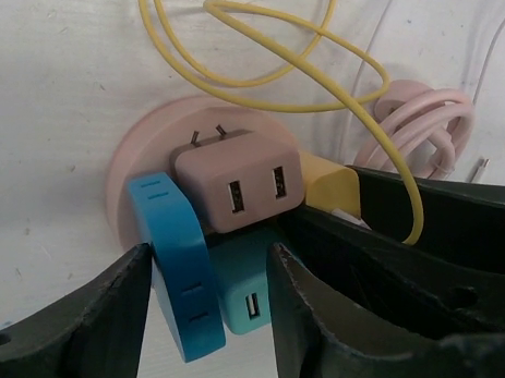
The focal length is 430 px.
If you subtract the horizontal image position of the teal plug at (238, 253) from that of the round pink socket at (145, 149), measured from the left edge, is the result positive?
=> No.
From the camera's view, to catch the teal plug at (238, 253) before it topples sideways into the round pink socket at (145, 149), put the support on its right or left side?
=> Left.
